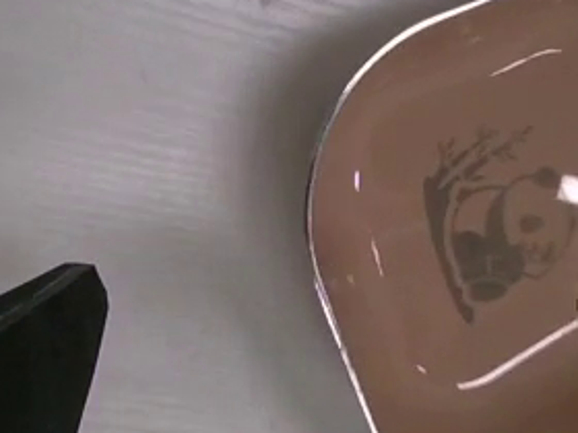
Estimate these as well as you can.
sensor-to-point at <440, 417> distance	25.1 centimeters
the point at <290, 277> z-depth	22.7 centimeters
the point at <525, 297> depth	25.2 centimeters
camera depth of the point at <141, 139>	20.6 centimeters
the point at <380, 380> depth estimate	24.2 centimeters
